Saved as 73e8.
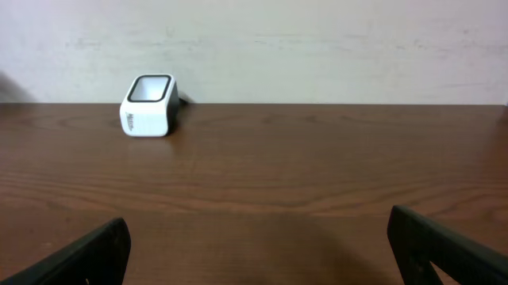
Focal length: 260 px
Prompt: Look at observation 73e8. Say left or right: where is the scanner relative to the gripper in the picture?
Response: Left

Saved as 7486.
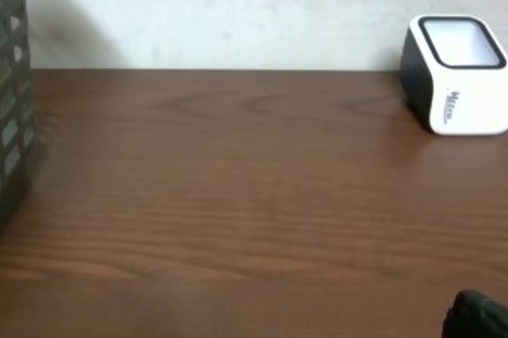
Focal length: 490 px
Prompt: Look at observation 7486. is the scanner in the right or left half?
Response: Right

